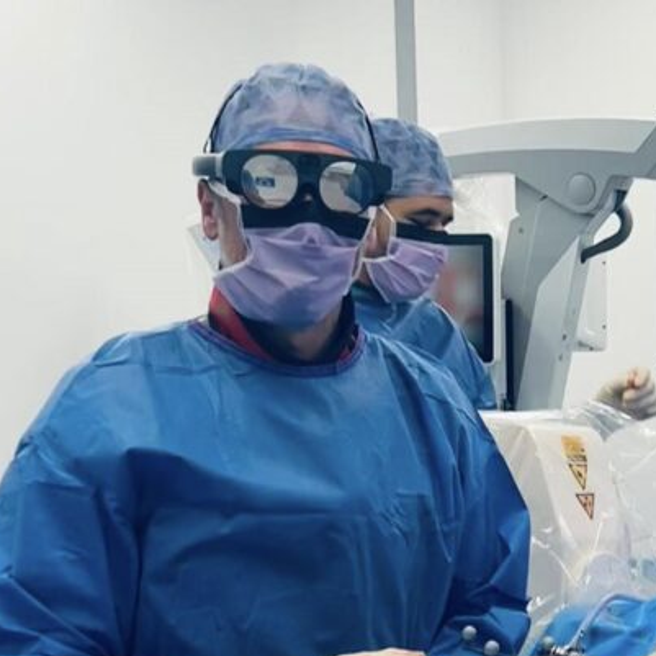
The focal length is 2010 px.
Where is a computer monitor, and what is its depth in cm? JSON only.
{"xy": [470, 288], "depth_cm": 333.6}
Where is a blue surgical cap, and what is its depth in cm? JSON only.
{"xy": [293, 112], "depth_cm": 195.3}
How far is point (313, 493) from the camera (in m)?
1.929
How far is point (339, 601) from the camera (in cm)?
195.5
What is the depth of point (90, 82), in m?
3.526
